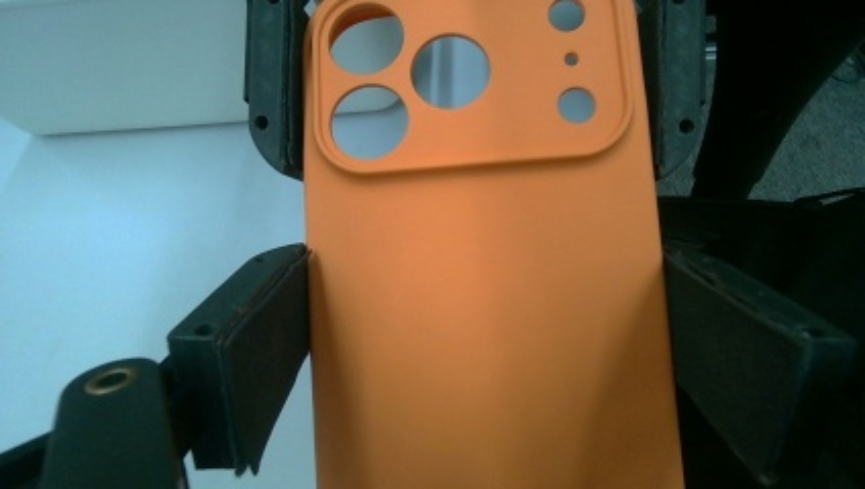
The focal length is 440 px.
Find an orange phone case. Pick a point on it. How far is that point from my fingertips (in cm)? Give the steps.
Where the fingertips would meet: pixel (470, 274), depth ≈ 11.4 cm
Orange phone case: pixel (494, 365), depth ≈ 8.2 cm
Forward = object depth - fingertip depth = 8.2 - 11.4 = -3.2 cm
Right of the fingertips ≈ 0.2 cm
Down from the fingertips ≈ 1.5 cm
Straight-line distance = sqrt(forward^2 + right^2 + down^2) = sqrt((-3.2)^2 + 0.2^2 + 1.5^2) = 3.5 cm
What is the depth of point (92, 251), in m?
0.248
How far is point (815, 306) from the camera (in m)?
0.217
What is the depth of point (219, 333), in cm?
5.7
